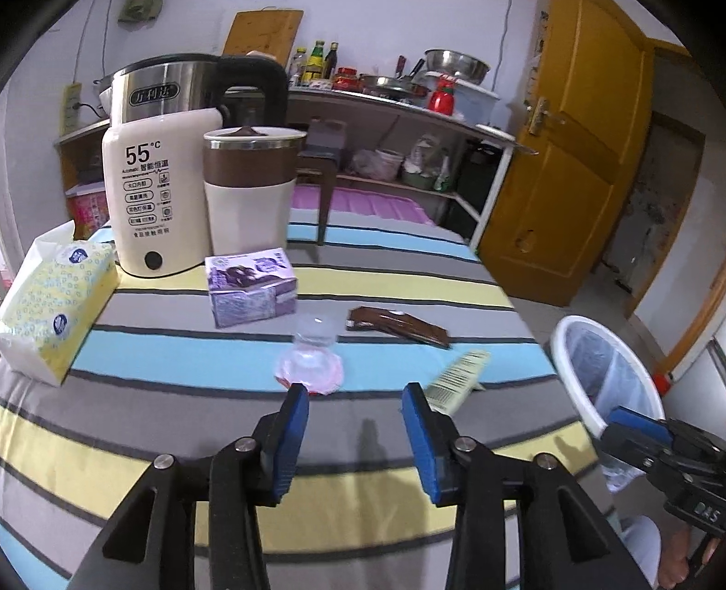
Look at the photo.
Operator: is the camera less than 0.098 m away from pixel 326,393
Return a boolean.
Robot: false
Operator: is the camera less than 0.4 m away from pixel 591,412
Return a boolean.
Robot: true
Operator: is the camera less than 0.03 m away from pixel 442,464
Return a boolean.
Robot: false
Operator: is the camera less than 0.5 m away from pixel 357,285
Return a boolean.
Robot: true
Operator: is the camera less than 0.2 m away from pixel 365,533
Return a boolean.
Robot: true
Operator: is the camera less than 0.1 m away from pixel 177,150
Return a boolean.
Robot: false
